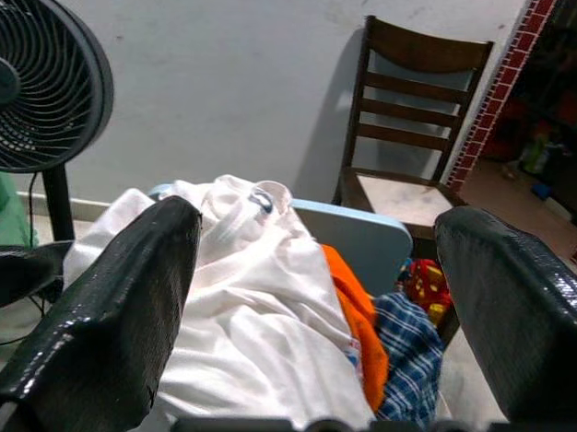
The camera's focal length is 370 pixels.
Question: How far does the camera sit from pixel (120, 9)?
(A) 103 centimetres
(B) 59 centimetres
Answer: A

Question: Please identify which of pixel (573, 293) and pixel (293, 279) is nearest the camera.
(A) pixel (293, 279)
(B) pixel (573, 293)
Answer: B

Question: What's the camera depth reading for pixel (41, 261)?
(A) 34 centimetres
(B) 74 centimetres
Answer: A

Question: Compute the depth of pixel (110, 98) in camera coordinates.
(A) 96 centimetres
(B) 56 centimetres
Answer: B

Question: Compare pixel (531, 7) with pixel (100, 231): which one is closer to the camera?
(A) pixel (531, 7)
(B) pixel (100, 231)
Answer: B

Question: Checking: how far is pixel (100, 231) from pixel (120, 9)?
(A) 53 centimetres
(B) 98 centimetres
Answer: B

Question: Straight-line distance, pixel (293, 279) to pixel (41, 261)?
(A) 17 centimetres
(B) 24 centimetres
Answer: B

